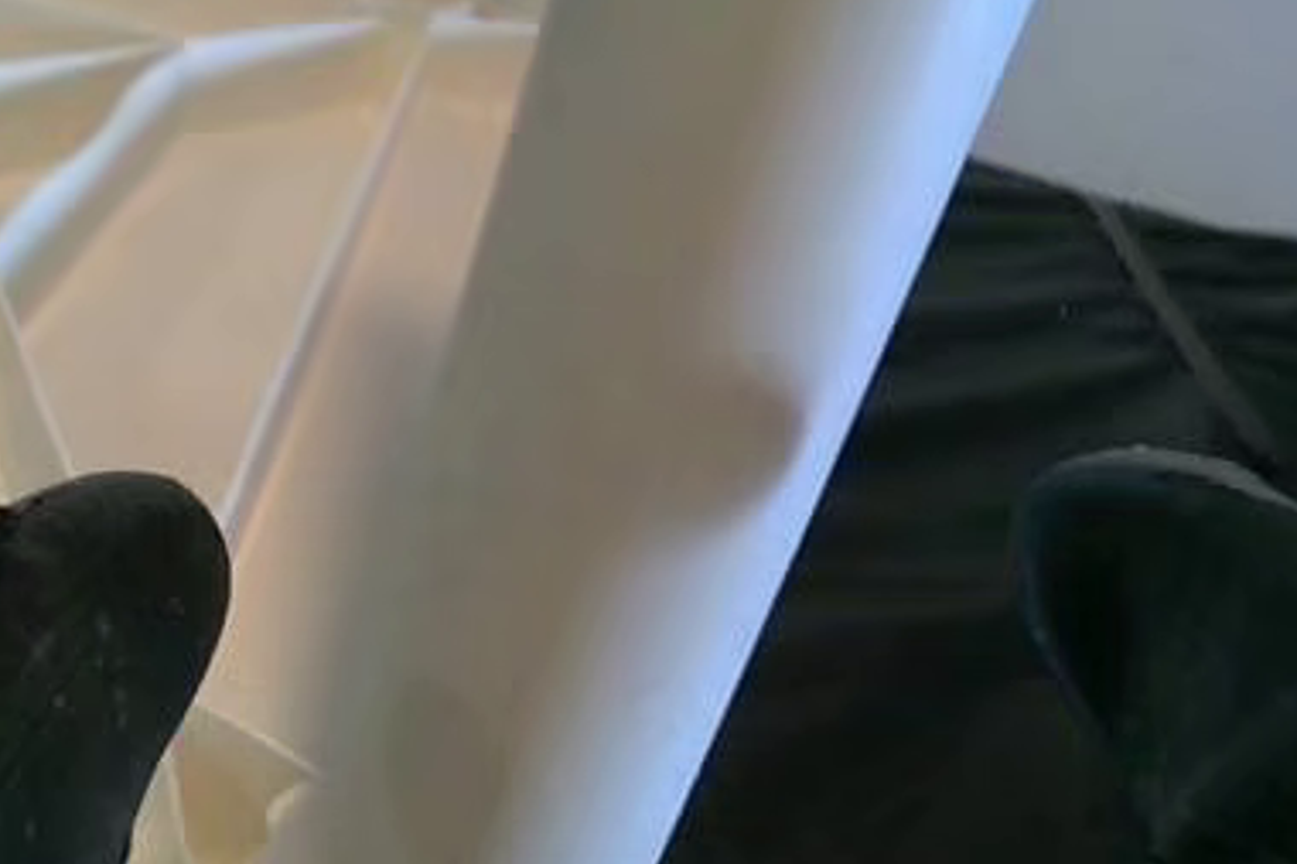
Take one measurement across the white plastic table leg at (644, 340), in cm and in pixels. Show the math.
Real size ≈ 3.4 cm
Opposite edges: (472, 273), (847, 420)
Apparent size = √((847 − 472)² + (420 − 273)²) = 403 px
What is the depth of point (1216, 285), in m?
0.628
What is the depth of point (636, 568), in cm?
11.5
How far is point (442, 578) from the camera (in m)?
0.127
